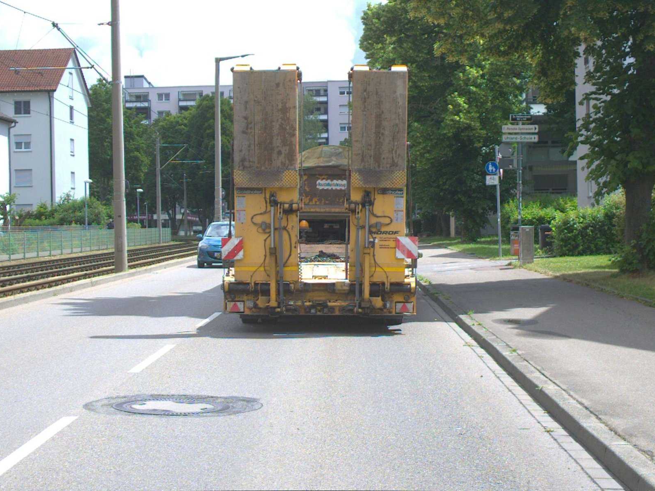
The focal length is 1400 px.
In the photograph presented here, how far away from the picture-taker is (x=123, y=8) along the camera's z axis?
39.4 m

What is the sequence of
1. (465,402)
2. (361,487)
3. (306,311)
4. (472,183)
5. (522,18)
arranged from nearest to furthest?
(361,487)
(465,402)
(306,311)
(522,18)
(472,183)

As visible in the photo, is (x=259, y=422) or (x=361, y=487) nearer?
(x=361, y=487)

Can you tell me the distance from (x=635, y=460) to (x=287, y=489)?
6.78ft

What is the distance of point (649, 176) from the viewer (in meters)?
27.1

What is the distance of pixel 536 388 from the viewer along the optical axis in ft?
41.9

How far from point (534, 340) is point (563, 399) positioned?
206 inches

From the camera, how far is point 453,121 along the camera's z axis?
2779 inches

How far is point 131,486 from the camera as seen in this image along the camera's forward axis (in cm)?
796

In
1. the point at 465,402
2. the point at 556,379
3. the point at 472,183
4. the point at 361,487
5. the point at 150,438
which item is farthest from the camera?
the point at 472,183

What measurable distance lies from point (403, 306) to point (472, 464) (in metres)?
9.30

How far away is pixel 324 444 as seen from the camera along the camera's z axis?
31.6 ft

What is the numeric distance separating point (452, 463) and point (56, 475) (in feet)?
8.02

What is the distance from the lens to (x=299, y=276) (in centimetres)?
1786

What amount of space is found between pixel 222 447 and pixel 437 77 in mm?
60896

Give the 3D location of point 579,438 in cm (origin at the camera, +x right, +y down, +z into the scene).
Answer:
(179, 136, 997)

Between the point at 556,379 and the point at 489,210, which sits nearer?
the point at 556,379

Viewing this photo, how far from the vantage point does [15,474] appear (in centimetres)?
824

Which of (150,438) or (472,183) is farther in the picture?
(472,183)

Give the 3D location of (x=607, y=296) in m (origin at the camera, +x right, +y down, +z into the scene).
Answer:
(4.75, 0.87, 23.89)

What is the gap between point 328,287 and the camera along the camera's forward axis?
18.0 meters

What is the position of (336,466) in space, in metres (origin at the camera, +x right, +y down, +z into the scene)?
(0.05, 1.35, 8.66)

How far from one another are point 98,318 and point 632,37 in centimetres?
1225
